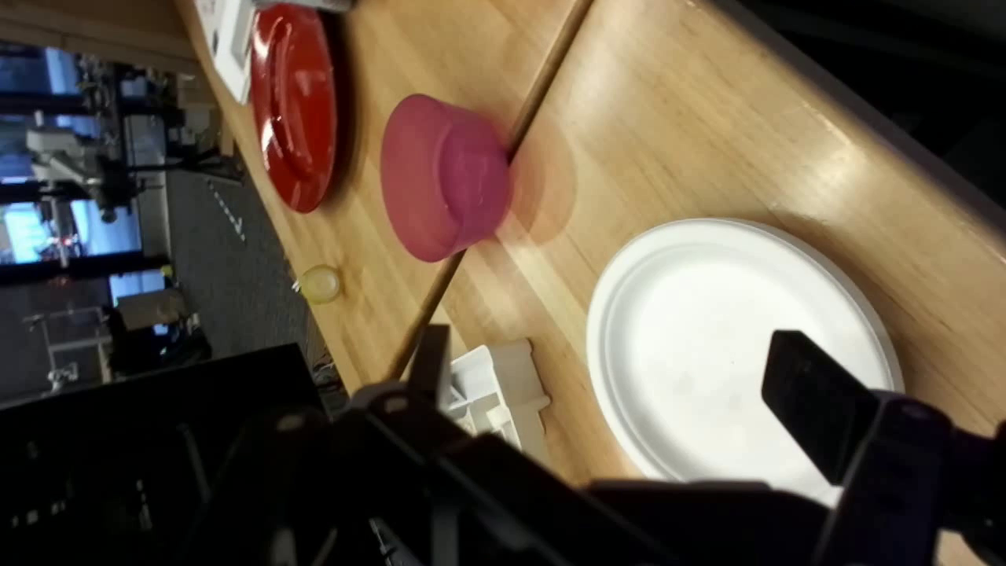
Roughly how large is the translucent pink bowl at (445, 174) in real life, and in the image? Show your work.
Physical span ≈ 10.6 cm
Edge pixels: (434, 99), (454, 252)
Apparent span = √((454 - 434)² + (252 - 99)²) = 154 px
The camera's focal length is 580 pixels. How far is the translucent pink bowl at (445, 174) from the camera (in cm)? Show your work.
Depth = focal length · physical span / apparent span = 580 · 10.6 / 154 = 39.9 cm
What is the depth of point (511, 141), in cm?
40.5
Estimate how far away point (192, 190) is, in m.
4.835
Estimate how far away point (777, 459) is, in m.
0.277
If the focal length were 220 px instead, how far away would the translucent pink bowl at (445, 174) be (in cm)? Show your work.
Depth = focal length · physical span / apparent span = 220 · 10.6 / 154 = 15.1 cm
